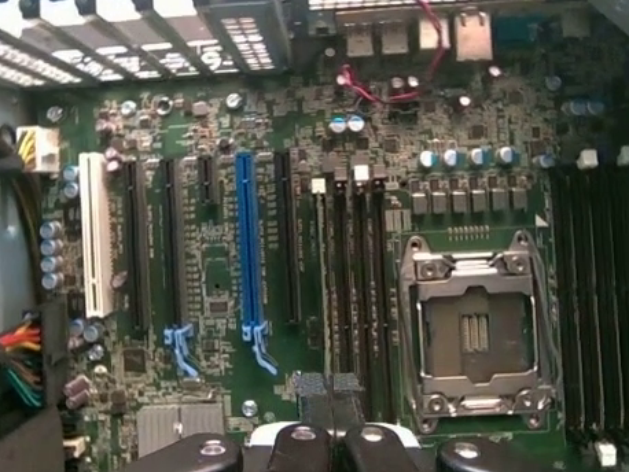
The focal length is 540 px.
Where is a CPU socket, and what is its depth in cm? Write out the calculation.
Location: (471, 323)
Opposite edges: (472, 251), (480, 414)
Apparent size = sqrt((480 - 472)^2 + (414 - 251)^2) = 163 px
True size ≈ 8.5 cm
Depth = focal length * true size / apparent size = 540 * 8.5 / 163 = 28.2 cm
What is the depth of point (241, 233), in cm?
28.6
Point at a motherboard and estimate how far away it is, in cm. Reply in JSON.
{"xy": [261, 240], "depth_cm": 29.4}
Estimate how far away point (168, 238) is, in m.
0.292
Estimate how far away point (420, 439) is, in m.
0.283
